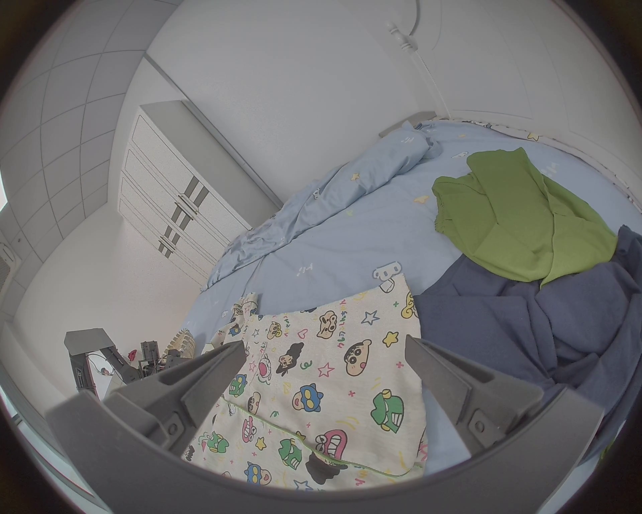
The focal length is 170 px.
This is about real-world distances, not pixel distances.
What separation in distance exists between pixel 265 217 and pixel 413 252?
1.495 m

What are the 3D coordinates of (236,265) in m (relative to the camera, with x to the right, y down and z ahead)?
(-0.460, 0.047, 0.893)

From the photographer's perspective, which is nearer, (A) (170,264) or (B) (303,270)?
(B) (303,270)

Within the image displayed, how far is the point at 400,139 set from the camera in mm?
508

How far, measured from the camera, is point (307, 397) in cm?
20.4

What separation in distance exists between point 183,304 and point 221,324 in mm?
2328

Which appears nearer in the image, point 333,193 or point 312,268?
point 312,268

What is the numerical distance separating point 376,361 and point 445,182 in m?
0.283

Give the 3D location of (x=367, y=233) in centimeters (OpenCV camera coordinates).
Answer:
(11.1, -5.6, 39.2)

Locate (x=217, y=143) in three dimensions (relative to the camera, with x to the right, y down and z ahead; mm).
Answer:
(-981, -1086, 1321)

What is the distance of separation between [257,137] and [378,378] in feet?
5.872

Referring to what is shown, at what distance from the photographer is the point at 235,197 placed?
133.5 cm

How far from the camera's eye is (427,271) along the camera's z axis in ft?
0.766

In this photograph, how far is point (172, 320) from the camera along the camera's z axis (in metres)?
2.046

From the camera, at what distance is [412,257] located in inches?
10.57

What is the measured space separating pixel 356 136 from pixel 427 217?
4.314ft

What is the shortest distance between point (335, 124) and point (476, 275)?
1.506 metres

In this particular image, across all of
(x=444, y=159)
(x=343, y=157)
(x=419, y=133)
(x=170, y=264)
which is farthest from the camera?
(x=170, y=264)

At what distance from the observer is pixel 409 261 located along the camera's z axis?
0.877ft

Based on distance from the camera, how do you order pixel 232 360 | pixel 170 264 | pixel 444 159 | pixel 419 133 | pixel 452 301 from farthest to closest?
1. pixel 170 264
2. pixel 419 133
3. pixel 444 159
4. pixel 452 301
5. pixel 232 360

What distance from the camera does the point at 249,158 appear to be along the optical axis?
57.42 inches

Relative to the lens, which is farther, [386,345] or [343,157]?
[343,157]

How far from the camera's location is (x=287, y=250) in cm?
62.8
